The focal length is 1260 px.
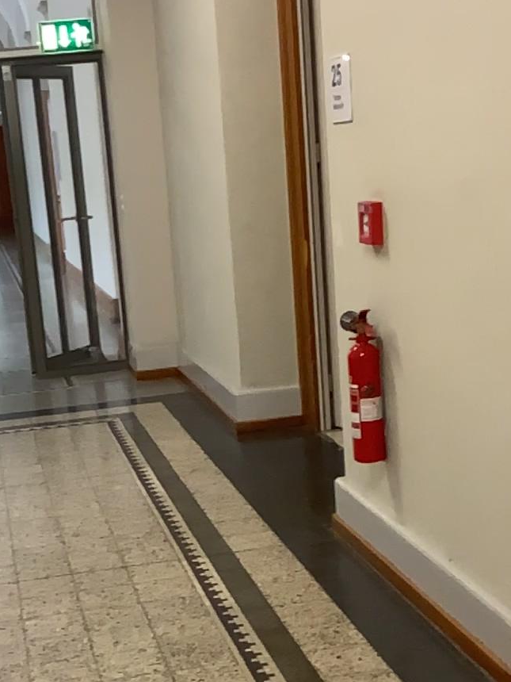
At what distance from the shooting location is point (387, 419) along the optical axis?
425 cm

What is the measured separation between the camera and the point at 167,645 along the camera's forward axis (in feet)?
12.5

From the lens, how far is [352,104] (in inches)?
170

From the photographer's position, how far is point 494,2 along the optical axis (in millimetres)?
3124

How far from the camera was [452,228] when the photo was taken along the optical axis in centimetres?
354

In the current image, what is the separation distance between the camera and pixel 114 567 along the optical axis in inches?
179

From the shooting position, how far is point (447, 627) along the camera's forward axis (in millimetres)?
3745
